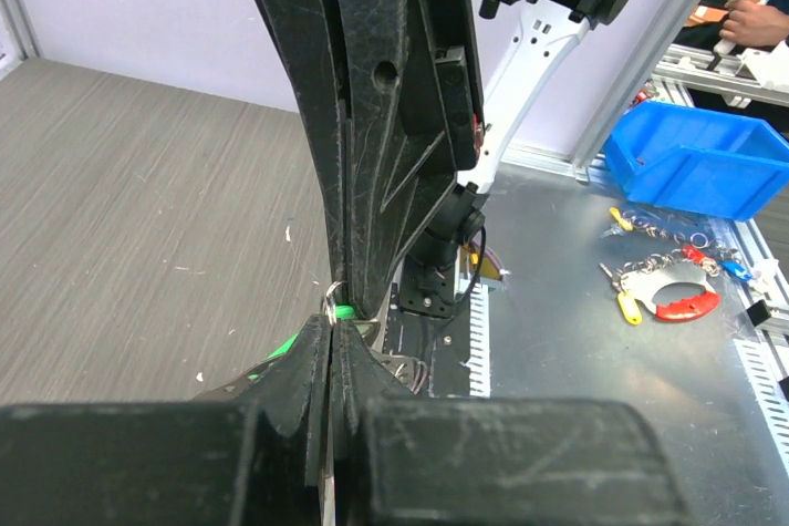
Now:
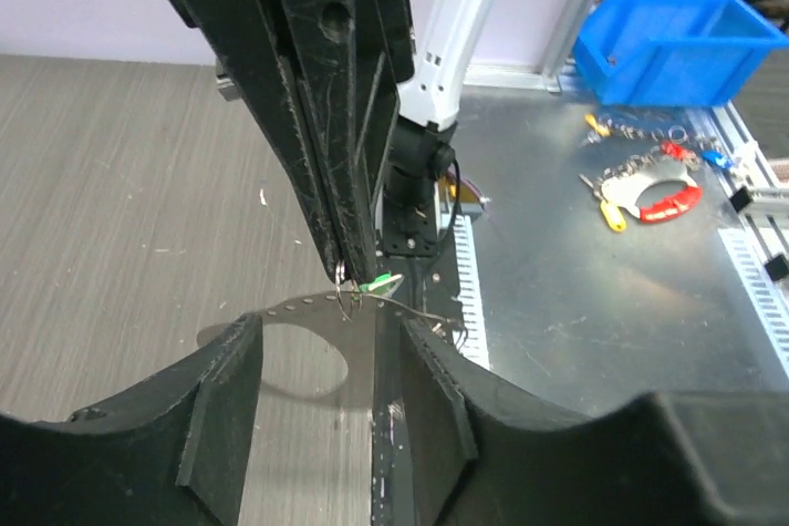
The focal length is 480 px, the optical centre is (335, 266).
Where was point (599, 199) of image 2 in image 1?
[617, 290]
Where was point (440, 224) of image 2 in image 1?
[458, 287]
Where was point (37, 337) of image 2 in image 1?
[42, 331]
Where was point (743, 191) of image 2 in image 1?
[761, 305]
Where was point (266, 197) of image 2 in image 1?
[291, 234]
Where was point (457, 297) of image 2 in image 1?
[466, 363]
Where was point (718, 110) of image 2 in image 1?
[740, 224]
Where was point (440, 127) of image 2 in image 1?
[479, 190]
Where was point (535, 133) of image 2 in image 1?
[559, 217]
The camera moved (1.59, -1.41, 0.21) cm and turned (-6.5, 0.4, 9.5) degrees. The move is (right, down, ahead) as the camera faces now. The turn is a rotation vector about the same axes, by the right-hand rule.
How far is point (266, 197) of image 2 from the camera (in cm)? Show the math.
In image 1: (291, 234)
Lens distortion: small
With the camera's turn undone = (291, 234) rotated by (6.5, -0.4, -9.5) degrees = (278, 187)
Disparity in x = 278 - 266 = 12 px
Pixels from centre = 278 - 335 = -57 px
Depth = (focal length × move right - pixels from centre × move ahead) / disparity = (480 × 1.59 - (-57) × 0.21) / 12 = (763.2 - (-11.97)) / 12 = 775.17 / 12 = 64.6 cm
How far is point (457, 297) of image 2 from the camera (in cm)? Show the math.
In image 1: (466, 363)
Lens distortion: small
With the camera's turn undone = (466, 363) rotated by (6.5, -0.4, -9.5) degrees = (470, 285)
Disparity in x = 470 - 457 = 13 px
Pixels from centre = 470 - 335 = 135 px
Depth = (focal length × move right - pixels from centre × move ahead) / disparity = (480 × 1.59 - 135 × 0.21) / 13 = (763.2 - 28.35) / 13 = 734.85 / 13 = 56.5 cm
